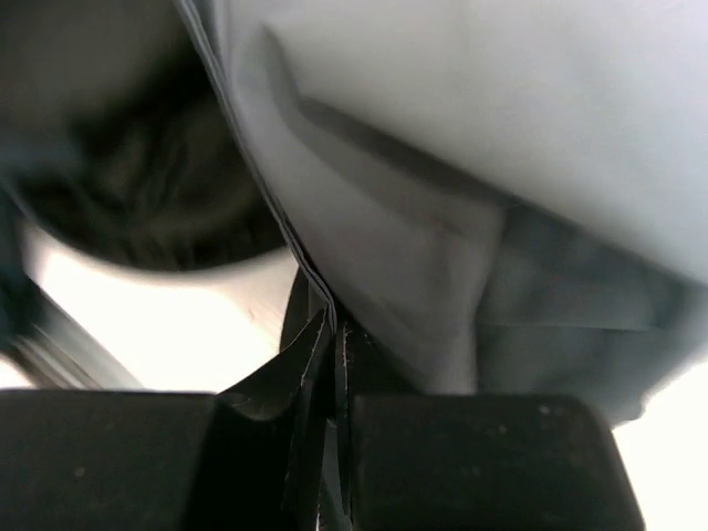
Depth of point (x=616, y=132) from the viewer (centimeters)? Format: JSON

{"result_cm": 13.9}

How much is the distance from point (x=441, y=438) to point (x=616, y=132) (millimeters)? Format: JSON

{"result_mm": 146}

